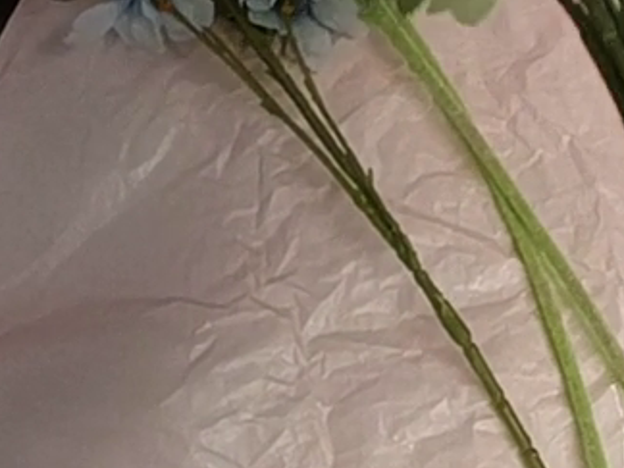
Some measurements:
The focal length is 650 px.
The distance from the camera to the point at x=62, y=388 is 27.3 cm.
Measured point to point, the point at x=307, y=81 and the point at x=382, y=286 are 10.4 cm apart.
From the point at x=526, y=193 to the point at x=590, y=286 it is 5.2 cm.
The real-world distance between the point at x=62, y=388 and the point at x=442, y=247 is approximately 18.4 cm.
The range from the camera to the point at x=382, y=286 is 28.4 cm.
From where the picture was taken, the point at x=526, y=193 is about 29.4 cm away.
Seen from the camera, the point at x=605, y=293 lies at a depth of 28.0 cm.
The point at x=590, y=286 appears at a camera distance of 28.1 cm.
